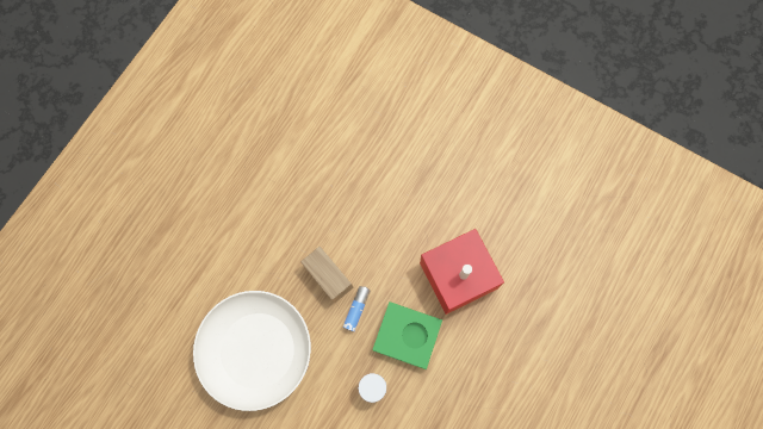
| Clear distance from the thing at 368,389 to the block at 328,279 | 88mm |
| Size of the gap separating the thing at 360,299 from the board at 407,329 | 24mm |
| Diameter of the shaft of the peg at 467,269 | 9mm |
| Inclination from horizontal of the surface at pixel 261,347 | 0° |
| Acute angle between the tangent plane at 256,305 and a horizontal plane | 37° |
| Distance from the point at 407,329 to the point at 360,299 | 61mm |
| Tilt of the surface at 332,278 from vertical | 90° |
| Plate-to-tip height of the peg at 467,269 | 40mm |
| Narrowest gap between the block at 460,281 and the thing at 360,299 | 64mm |
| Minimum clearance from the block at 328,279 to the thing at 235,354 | 36mm |
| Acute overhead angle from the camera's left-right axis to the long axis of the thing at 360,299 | 68° |
